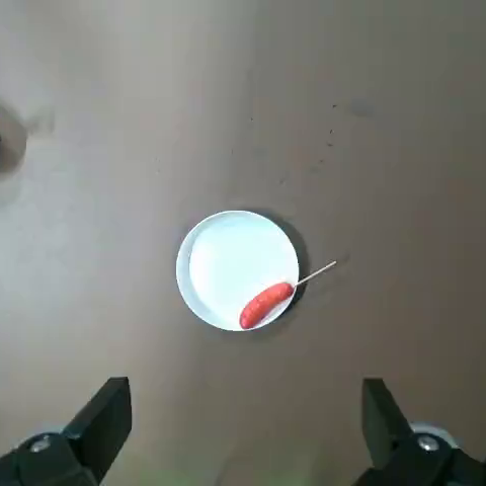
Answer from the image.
Let me know the depth of the sausage. Roughly is fine. -> around 0.58 m
Give your best guess for how wide the plate is. Roughly is fine. -> around 0.18 m
